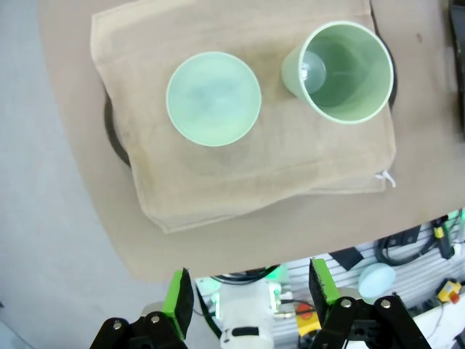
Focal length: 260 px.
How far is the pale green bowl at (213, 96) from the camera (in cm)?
33.4
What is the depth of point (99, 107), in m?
0.346
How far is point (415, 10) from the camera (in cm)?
31.5
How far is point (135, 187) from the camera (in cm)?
39.4
